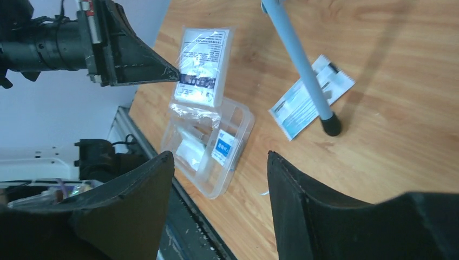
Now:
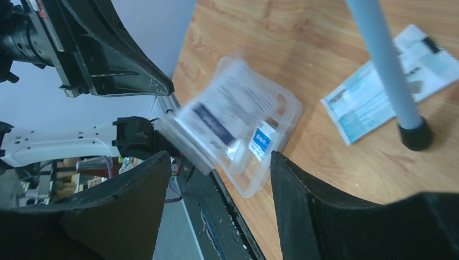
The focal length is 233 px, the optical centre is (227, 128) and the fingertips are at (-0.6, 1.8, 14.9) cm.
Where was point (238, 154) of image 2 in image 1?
[202, 164]
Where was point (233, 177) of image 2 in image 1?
[200, 185]
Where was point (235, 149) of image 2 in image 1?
[199, 160]
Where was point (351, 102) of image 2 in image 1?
[290, 109]
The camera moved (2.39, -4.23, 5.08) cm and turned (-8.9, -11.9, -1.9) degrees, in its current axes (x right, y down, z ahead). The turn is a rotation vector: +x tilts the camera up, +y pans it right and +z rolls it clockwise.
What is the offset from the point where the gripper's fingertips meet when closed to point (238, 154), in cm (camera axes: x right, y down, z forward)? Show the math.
In image 1: (202, 164)
Lens distortion: small
Corrected for the turn = (202, 164) rotated by (8.9, 11.9, 1.9) degrees = (250, 127)
Disparity in y = 127 - 154 = -27 px
Pixels from centre = 127 - 128 = -1 px
Depth = (focal length * move down - pixels from centre * move ahead) / disparity = (233 * (-4.23) - (-1) * 5.08) / (-27) = (-985.59 - (-5.08)) / (-27) = -980.51 / (-27) = 36.3 cm
Right of the camera = (x - centre x) * depth / focal length = (238 - 227) * 36.3 / 233 = 1.7 cm
Down from the camera = (y - centre y) * depth / focal length = (154 - 128) * 36.3 / 233 = 4.1 cm
Offset = (right, down, depth) - fingertips = (1.7, 4.1, 36.3) - (-0.6, 1.8, 14.9) = (2.3, 2.3, 21.4) cm
Would closing now pinch that exact spot? no
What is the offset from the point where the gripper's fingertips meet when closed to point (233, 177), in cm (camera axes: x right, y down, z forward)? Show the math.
In image 1: (200, 185)
Lens distortion: small
Corrected for the turn = (200, 185) rotated by (8.9, 11.9, 1.9) degrees = (247, 147)
Disparity in y = 147 - 177 = -30 px
Pixels from centre = 147 - 128 = 19 px
Depth = (focal length * move down - pixels from centre * move ahead) / disparity = (233 * (-4.23) - 19 * 5.08) / (-30) = (-985.59 - 96.52) / (-30) = -1082.11 / (-30) = 36.1 cm
Right of the camera = (x - centre x) * depth / focal length = (233 - 227) * 36.1 / 233 = 0.9 cm
Down from the camera = (y - centre y) * depth / focal length = (177 - 128) * 36.1 / 233 = 7.6 cm
Offset = (right, down, depth) - fingertips = (0.9, 7.6, 36.1) - (-0.6, 1.8, 14.9) = (1.5, 5.8, 21.2) cm
Would closing now pinch that exact spot? no
